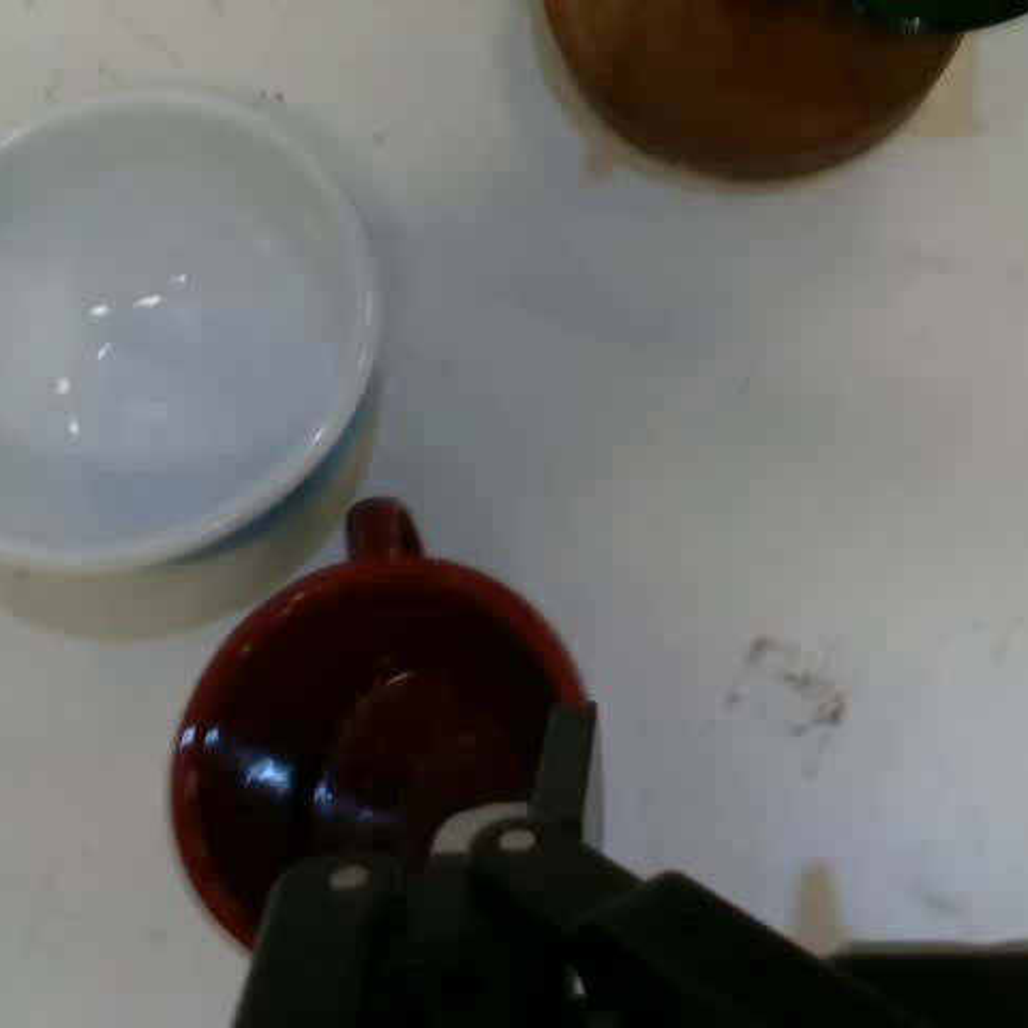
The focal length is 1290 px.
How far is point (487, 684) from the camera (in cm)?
37.9
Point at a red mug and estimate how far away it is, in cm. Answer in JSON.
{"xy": [358, 739], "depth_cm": 39.0}
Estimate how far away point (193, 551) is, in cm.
37.4
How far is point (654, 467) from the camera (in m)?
0.417
